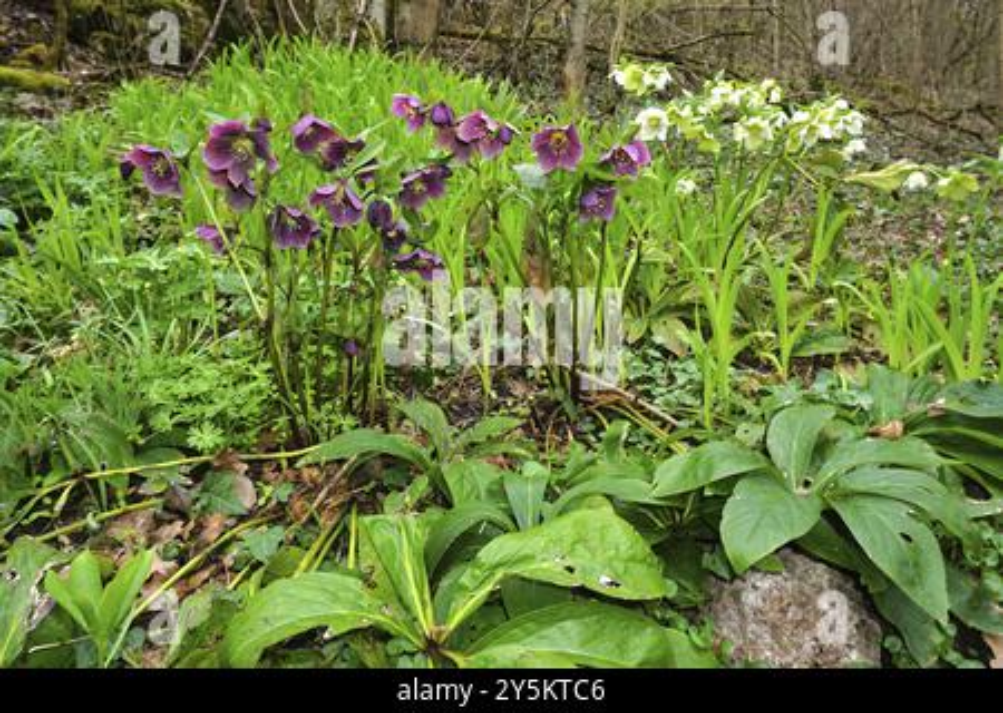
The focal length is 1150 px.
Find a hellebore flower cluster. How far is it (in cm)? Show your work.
Pixel: (455, 130)
Edge pixels: (393, 105), (507, 145)
Size in the image = √((507 − 393)² + (145 − 105)²) = 121 px
Actual size ≈ 12.8 cm
Depth = focal length × actual size / size in the image = 1150 × 12.8 / 121 = 121.7 cm
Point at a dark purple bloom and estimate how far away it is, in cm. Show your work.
Pixel: (239, 148)
Edge pixels: (203, 154), (270, 145)
Size in the image = √((270 − 203)² + (154 − 145)²) = 68 px
Actual size ≈ 6.5 cm
Depth = focal length × actual size / size in the image = 1150 × 6.5 / 68 = 109.9 cm
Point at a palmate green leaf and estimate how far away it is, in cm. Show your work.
Pixel: (585, 640)
Edge pixels: (475, 642), (714, 660)
Size in the image = √((714 − 475)² + (660 − 642)²) = 240 px
Actual size ≈ 20.3 cm
Depth = focal length × actual size / size in the image = 1150 × 20.3 / 240 = 97.3 cm
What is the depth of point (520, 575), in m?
1.036
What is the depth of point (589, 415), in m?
1.392
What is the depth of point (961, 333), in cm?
133.1
